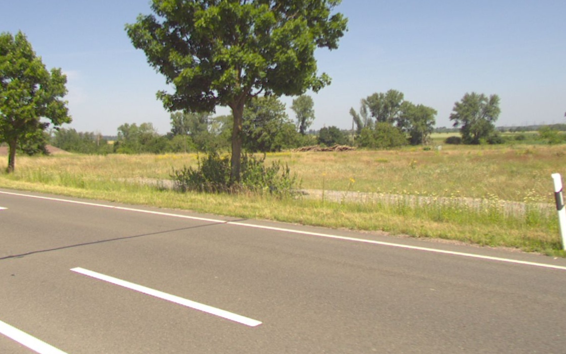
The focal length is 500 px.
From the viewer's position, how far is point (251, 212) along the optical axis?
1081 cm

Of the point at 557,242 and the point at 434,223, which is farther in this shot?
the point at 434,223

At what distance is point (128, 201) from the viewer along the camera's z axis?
13.3 m

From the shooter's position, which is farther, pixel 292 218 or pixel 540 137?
pixel 540 137

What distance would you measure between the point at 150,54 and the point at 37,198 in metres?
5.40

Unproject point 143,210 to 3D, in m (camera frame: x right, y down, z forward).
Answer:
(-3.25, 0.76, 11.47)

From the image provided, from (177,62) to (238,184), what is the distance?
4.01 metres

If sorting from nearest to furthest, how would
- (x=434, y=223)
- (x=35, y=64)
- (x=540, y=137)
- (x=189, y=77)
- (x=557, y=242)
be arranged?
(x=557, y=242) → (x=434, y=223) → (x=189, y=77) → (x=35, y=64) → (x=540, y=137)

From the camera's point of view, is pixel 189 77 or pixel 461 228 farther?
pixel 189 77

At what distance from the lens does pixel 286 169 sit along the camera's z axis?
610 inches

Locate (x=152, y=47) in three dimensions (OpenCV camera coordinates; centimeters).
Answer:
(-396, -381, 1475)

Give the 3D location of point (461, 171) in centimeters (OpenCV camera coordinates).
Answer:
(979, -31, 2910)

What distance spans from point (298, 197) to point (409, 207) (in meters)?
3.02

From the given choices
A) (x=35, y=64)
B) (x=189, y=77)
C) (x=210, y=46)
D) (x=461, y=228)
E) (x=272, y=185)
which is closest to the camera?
(x=461, y=228)

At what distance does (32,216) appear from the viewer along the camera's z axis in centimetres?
1048

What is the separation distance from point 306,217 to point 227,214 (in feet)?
5.71

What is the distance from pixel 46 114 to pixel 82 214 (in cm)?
1581

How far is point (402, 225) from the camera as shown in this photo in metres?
9.10

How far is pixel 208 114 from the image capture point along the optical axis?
1677 cm

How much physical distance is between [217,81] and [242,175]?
2788 mm

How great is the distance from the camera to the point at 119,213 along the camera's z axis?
10.9 m

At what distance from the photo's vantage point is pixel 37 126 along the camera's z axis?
25.6 m

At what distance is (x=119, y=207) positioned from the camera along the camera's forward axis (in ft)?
40.4
